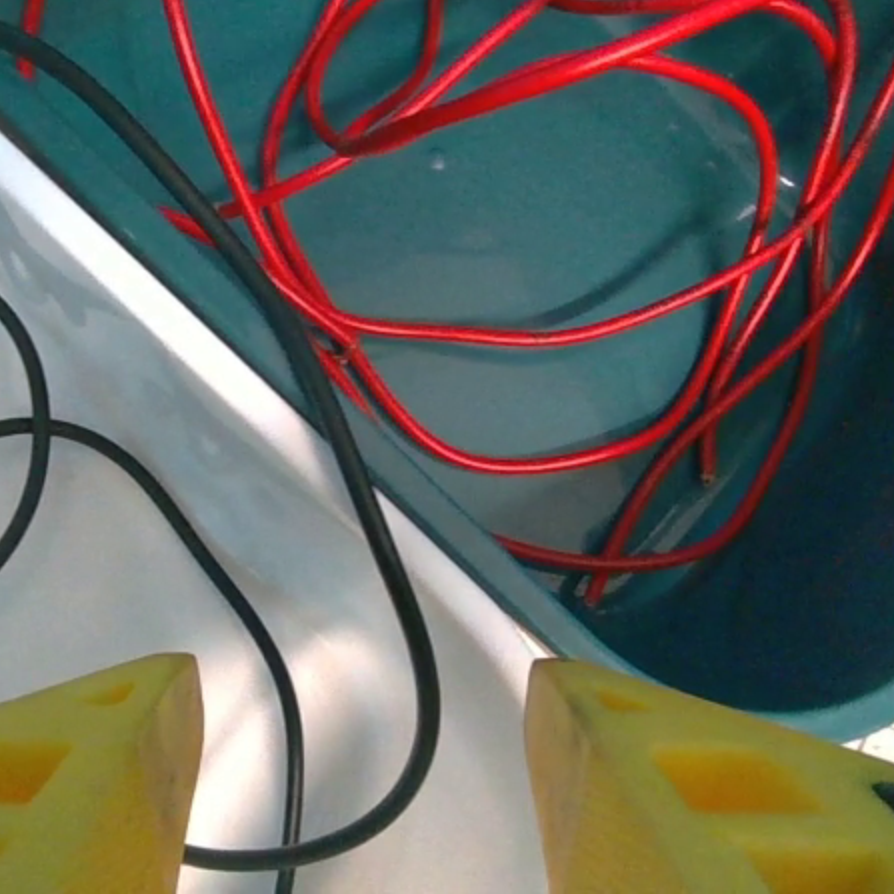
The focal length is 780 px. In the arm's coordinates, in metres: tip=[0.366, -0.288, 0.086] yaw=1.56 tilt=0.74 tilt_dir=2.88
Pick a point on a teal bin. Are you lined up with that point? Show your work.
Teal bin: at (567, 209)
Where the gripper would land if lowered straight down: (292, 659)
Error right in the picture ≈ 0.066 m
Error up in the picture ≈ 0.106 m
Picture right, in the arm's axes = (cos(yaw), sin(yaw)) = (cos(1.56), sin(1.56)) = (0.011, 1.000)
Picture up, in the arm's axes = (-sin(yaw), cos(yaw)) = (-1.000, 0.011)
Move = error right × picture right + error up × picture up = 0.066 × (0.011, 1.000) + 0.106 × (-1.000, 0.011) = (-0.105, 0.067) m
Goal = tip + move = (0.366, -0.288) + (-0.105, 0.067) = (0.261, -0.221) m
Length of the move = √((-0.105)² + 0.067²) = 0.125 m
Lined up (within 0.02 m)? 0.125 ≥ 0.02, so no
